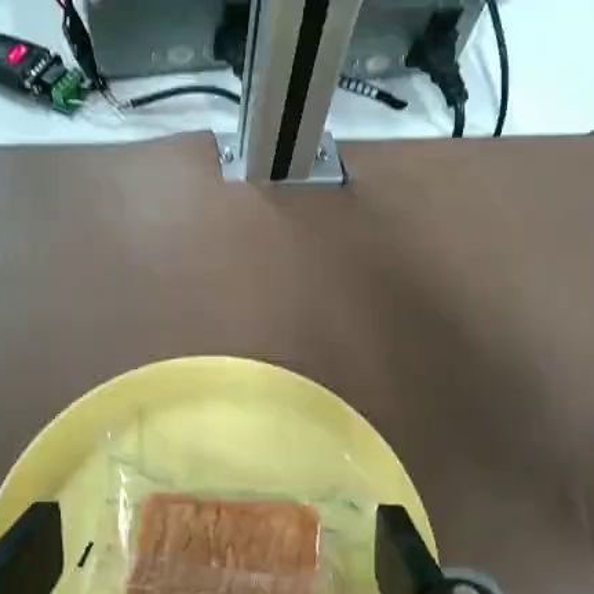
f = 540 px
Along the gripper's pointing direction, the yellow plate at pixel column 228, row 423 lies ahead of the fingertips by 94mm.
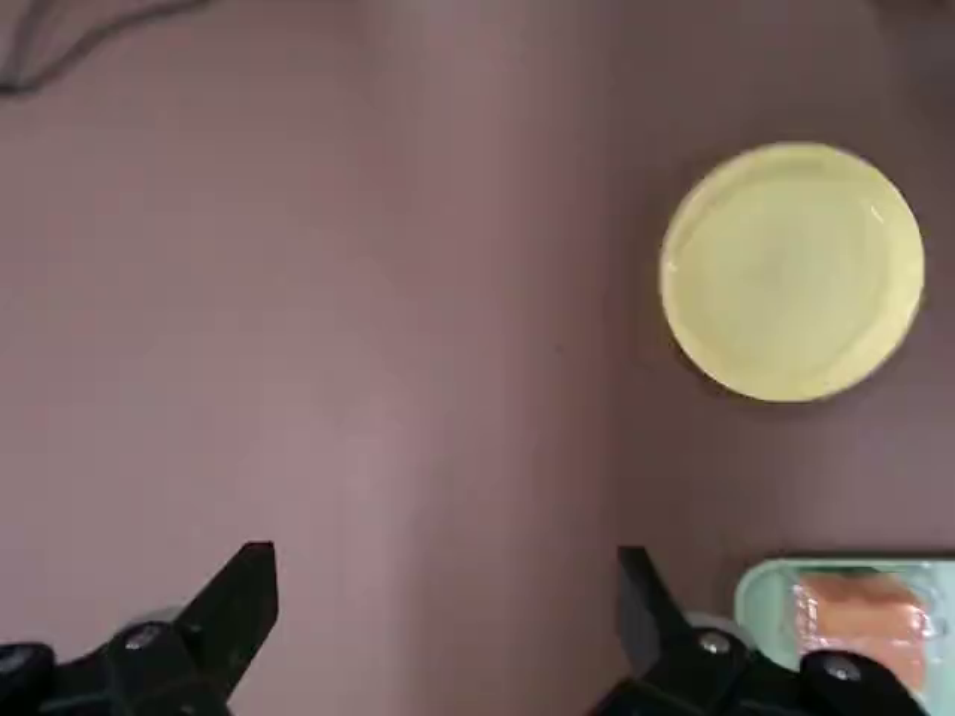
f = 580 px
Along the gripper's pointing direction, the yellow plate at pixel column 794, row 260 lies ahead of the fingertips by 294mm.
